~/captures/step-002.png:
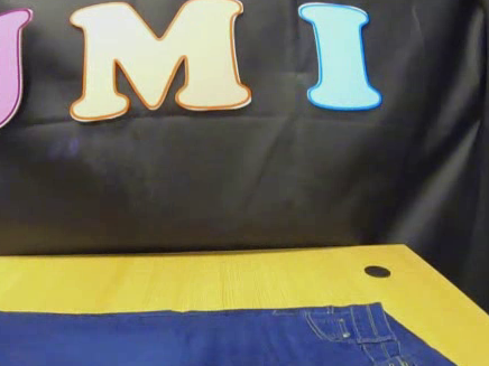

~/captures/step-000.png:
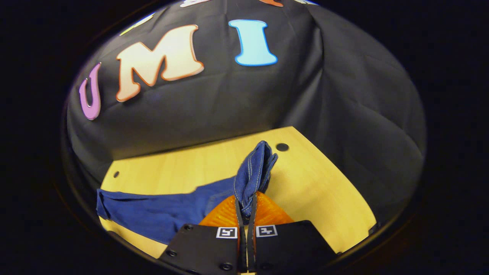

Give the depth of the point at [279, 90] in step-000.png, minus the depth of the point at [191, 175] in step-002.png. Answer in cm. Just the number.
-27.7
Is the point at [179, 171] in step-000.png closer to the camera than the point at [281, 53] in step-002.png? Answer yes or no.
Yes.
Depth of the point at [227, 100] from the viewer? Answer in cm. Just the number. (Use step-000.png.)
50.9
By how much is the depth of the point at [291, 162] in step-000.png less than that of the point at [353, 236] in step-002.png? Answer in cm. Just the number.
50.8
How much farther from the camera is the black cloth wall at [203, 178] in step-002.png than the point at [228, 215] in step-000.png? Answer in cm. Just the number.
75.7
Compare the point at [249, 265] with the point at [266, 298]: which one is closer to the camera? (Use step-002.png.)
point at [266, 298]
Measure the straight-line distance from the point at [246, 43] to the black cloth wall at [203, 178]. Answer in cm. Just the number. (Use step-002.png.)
40.1
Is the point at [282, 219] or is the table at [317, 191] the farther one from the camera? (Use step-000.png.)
table at [317, 191]
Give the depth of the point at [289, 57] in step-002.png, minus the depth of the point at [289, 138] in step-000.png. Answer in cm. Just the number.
30.9
